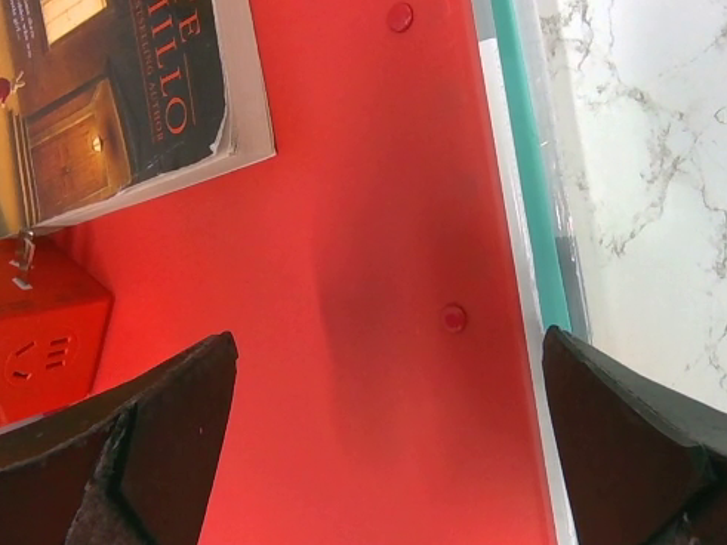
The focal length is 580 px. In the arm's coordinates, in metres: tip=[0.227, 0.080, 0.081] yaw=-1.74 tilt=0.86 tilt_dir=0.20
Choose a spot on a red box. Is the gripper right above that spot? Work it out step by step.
Red box: at (5, 351)
Where the gripper would land: (425, 325)
Offset right in the image: about -0.170 m
Offset up in the image: about -0.019 m
Image right, in the arm's axes = (cos(yaw), sin(yaw)) = (cos(-1.74), sin(-1.74)) = (-0.168, -0.986)
Image up, in the arm's axes = (-sin(yaw), cos(yaw)) = (0.986, -0.168)
Move = offset right * image right + offset up * image up = -0.170 * (-0.168, -0.986) + (-0.019) * (0.986, -0.168) = (0.010, 0.171) m
Target = tip + move = (0.227, 0.080) + (0.010, 0.171) = (0.237, 0.251) m
Distance to move = sqrt(0.010^2 + 0.171^2) = 0.171 m
Lined up (within 0.02 m)? 0.171 >= 0.02, so no
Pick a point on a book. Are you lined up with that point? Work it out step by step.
Book: at (91, 40)
Where the gripper would land: (425, 325)
Offset right in the image: about -0.133 m
Offset up in the image: about 0.100 m
Image right, in the arm's axes = (cos(yaw), sin(yaw)) = (cos(-1.74), sin(-1.74)) = (-0.168, -0.986)
Image up, in the arm's axes = (-sin(yaw), cos(yaw)) = (0.986, -0.168)
Move = offset right * image right + offset up * image up = -0.133 * (-0.168, -0.986) + 0.100 * (0.986, -0.168) = (0.121, 0.114) m
Target = tip + move = (0.227, 0.080) + (0.121, 0.114) = (0.348, 0.194) m
Distance to move = sqrt(0.121^2 + 0.114^2) = 0.166 m
Lined up (within 0.02 m)? 0.166 >= 0.02, so no
